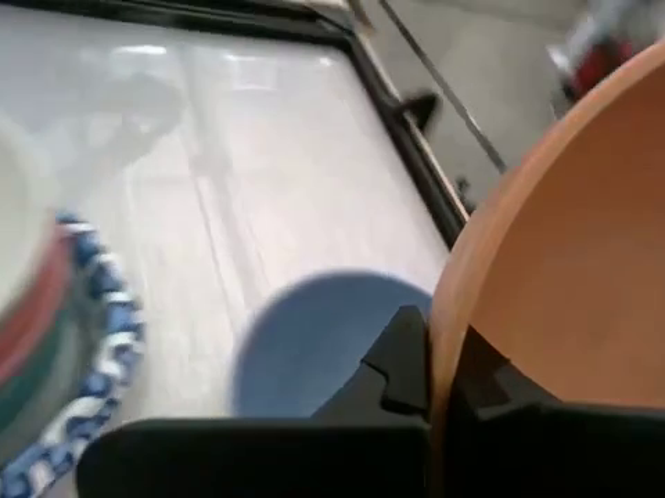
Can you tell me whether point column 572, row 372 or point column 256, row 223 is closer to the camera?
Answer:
point column 572, row 372
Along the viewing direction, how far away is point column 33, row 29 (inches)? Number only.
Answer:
18.4
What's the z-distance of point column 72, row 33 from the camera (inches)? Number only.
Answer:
18.9
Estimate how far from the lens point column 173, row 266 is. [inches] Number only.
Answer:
14.8
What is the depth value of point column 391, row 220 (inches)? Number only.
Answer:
18.5
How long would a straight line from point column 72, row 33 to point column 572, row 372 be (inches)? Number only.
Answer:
21.8
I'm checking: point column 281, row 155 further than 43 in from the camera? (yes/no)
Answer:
no
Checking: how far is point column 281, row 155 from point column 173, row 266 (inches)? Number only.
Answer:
6.8
